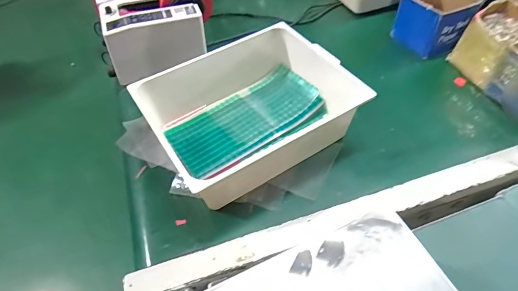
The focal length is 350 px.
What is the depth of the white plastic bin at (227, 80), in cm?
67.4
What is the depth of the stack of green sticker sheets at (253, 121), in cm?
71.0
